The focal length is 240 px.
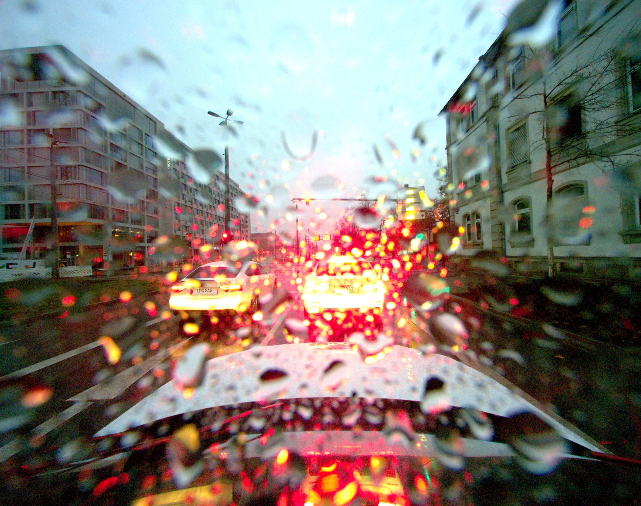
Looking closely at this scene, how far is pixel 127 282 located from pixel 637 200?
969 inches

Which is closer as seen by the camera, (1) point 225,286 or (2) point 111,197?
(1) point 225,286

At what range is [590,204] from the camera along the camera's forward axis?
8.77 m

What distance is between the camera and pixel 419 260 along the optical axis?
3653 centimetres

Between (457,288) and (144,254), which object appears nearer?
(457,288)

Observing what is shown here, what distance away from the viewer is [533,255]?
11300 mm

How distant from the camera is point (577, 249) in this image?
9333 mm

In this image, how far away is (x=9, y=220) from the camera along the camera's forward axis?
40.0 metres

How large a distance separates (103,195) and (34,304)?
48505 millimetres

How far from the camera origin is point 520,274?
11959 millimetres

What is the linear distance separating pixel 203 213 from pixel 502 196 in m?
77.6

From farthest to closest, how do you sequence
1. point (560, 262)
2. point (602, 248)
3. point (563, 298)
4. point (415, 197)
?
1. point (415, 197)
2. point (560, 262)
3. point (602, 248)
4. point (563, 298)

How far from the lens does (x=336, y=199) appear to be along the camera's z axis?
513 centimetres

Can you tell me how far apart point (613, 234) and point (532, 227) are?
10.6 ft

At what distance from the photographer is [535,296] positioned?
5.52 metres

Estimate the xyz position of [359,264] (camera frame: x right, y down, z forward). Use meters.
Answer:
(0.72, 0.26, 5.03)

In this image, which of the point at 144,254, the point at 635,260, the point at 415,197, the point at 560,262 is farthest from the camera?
the point at 144,254

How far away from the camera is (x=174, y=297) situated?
206 inches

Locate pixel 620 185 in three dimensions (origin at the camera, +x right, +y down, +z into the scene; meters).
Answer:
(9.67, -2.15, 7.85)

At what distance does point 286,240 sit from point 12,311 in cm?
4261

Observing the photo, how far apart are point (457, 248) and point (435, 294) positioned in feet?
35.9

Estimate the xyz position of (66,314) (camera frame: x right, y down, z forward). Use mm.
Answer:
(-6943, 1670, 6443)

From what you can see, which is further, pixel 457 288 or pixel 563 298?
pixel 457 288
